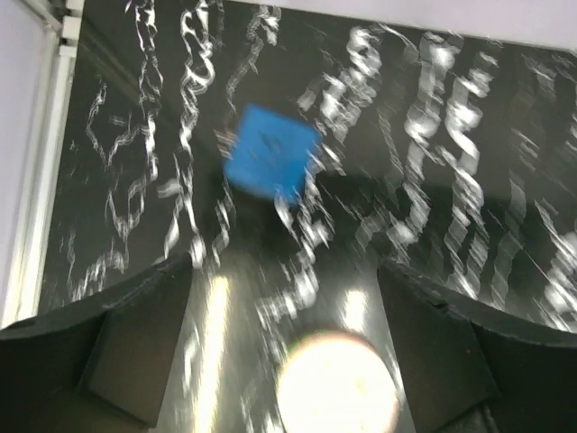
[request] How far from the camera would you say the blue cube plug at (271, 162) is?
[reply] Relative to the camera, the blue cube plug at (271, 162) sits at a depth of 26 centimetres.
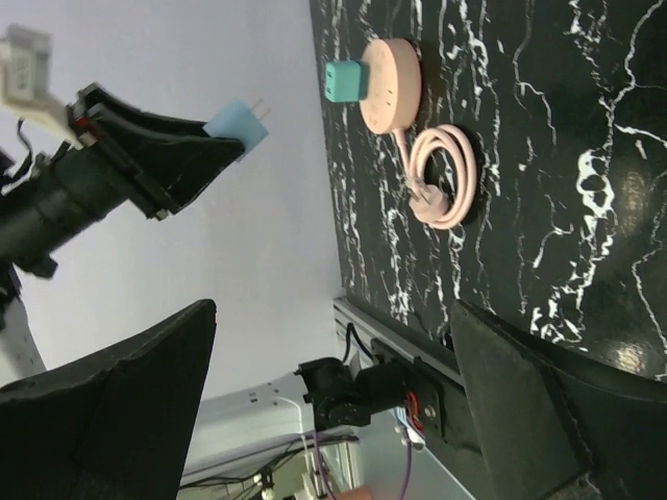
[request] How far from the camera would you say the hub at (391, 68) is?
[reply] Relative to the camera, the hub at (391, 68) sits at a depth of 42 centimetres.
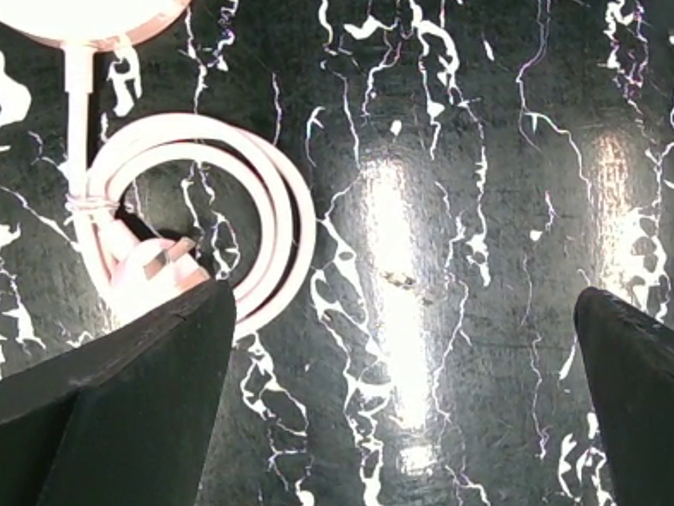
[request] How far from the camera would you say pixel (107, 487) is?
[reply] Relative to the camera, pixel (107, 487) sits at a depth of 9 centimetres.
